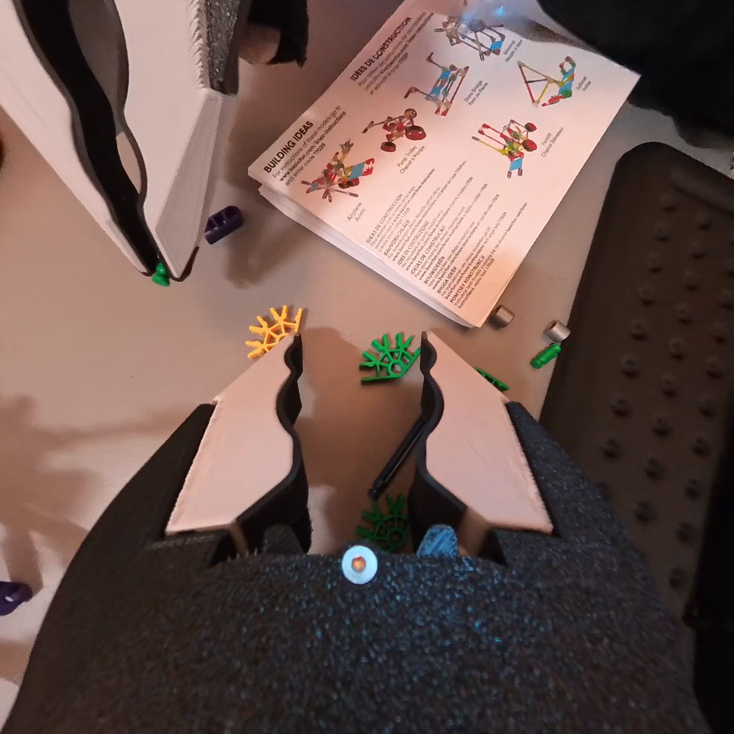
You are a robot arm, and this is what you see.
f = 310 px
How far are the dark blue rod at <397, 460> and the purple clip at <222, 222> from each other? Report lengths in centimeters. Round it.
15 cm
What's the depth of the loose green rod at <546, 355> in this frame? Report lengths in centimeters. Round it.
17 cm
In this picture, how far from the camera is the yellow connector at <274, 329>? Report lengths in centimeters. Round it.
16 cm
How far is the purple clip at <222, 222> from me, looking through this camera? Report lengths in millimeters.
164 mm
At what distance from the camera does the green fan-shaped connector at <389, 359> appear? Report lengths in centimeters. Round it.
16 cm
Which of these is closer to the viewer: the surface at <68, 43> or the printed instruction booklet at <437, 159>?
The surface at <68, 43>
